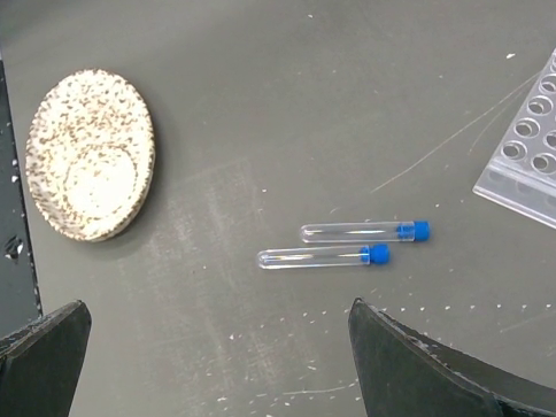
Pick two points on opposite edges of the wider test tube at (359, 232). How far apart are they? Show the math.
True size ≈ 8.5 cm
Endpoints: (300, 234), (428, 230)
Apparent size = √((428 - 300)² + (234 - 230)²) = 128 px
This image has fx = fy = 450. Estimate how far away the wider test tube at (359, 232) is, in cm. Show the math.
Depth = focal length · true size / apparent size = 450 · 8.5 / 128 = 29.9 cm
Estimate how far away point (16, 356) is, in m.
0.10
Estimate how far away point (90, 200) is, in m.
0.36
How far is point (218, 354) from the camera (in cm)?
30.7
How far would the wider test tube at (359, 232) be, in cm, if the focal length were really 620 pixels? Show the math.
Depth = focal length · true size / apparent size = 620 · 8.5 / 128 = 41.2 cm
